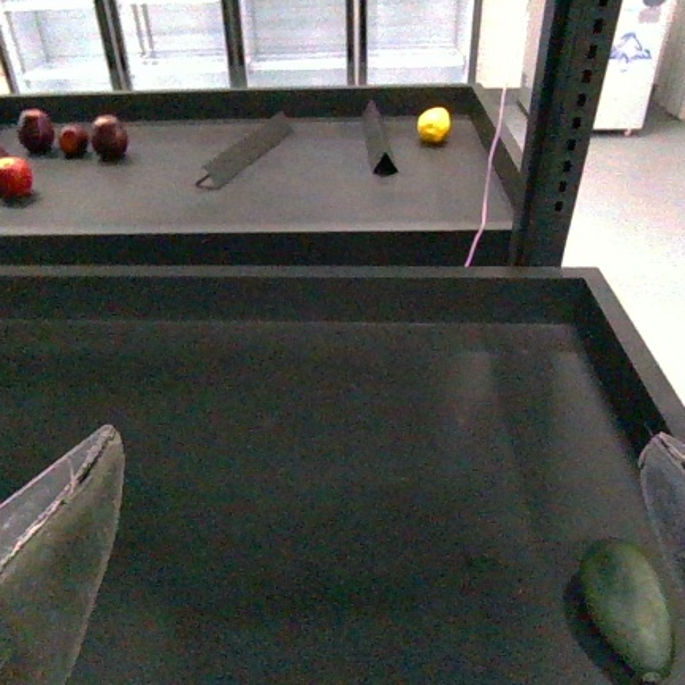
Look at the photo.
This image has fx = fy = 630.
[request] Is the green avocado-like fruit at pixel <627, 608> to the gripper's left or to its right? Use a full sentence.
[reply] In the photo, the green avocado-like fruit at pixel <627, 608> is found to the right of the gripper.
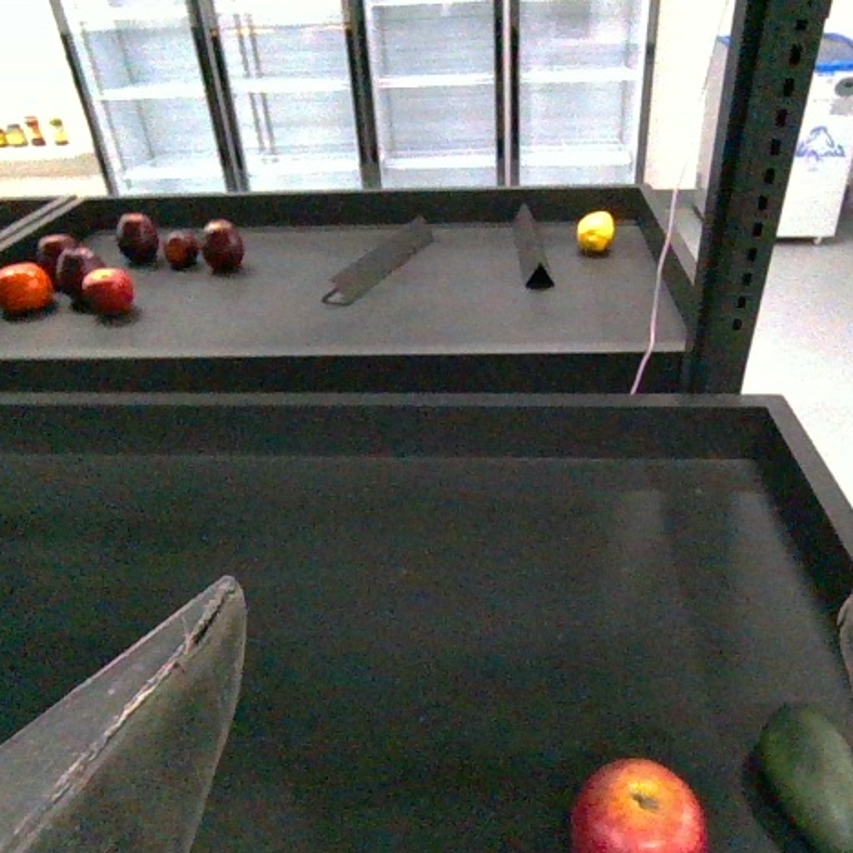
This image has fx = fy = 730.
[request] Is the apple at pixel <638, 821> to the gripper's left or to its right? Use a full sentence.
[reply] In the photo, the apple at pixel <638, 821> is found to the right of the gripper.
